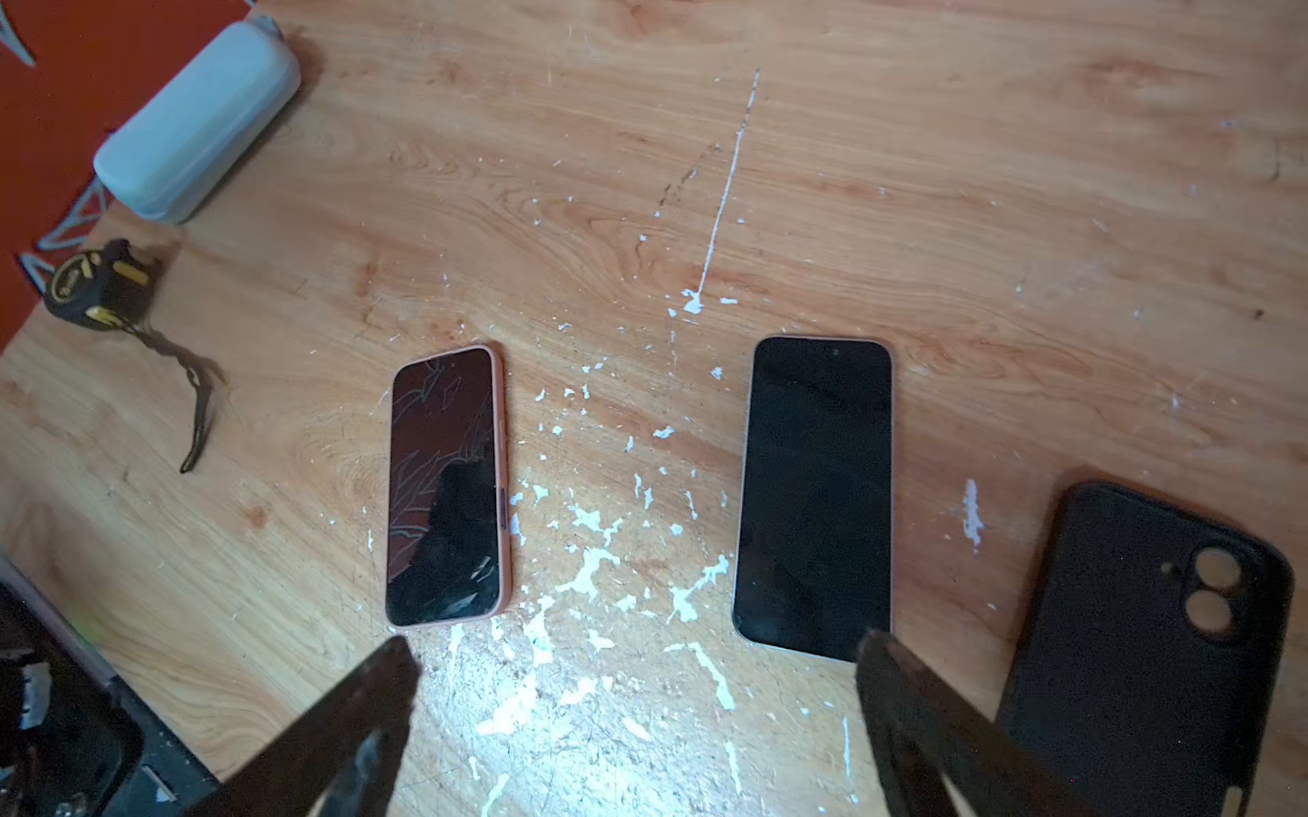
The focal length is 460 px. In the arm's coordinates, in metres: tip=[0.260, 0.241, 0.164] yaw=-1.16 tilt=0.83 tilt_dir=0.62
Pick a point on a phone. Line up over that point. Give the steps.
Phone: at (813, 494)
Spot straight below the gripper: (707, 610)
Offset right in the picture ≈ 0.055 m
Offset up in the picture ≈ 0.051 m
Picture right, in the arm's axes = (cos(yaw), sin(yaw)) = (cos(-1.16), sin(-1.16)) = (0.399, -0.917)
Picture up, in the arm's axes = (-sin(yaw), cos(yaw)) = (0.917, 0.399)
Move = offset right * picture right + offset up * picture up = 0.055 * (0.399, -0.917) + 0.051 * (0.917, 0.399) = (0.069, -0.030) m
Target = tip + move = (0.260, 0.241) + (0.069, -0.030) = (0.329, 0.211) m
Length of the move = sqrt(0.069^2 + (-0.030)^2) = 0.075 m
Lined up already (within 0.02 m)? 0.075 >= 0.02, so no
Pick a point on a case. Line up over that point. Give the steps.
Case: at (1146, 635)
Spot straight below the gripper: (707, 610)
Offset right in the picture ≈ 0.181 m
Offset up in the picture ≈ -0.005 m
Picture right, in the arm's axes = (cos(yaw), sin(yaw)) = (cos(-1.16), sin(-1.16)) = (0.399, -0.917)
Picture up, in the arm's axes = (-sin(yaw), cos(yaw)) = (0.917, 0.399)
Move = offset right * picture right + offset up * picture up = 0.181 * (0.399, -0.917) + (-0.005) * (0.917, 0.399) = (0.068, -0.168) m
Target = tip + move = (0.260, 0.241) + (0.068, -0.168) = (0.328, 0.073) m
Length of the move = sqrt(0.068^2 + (-0.168)^2) = 0.181 m
Lined up already (within 0.02 m)? 0.181 >= 0.02, so no
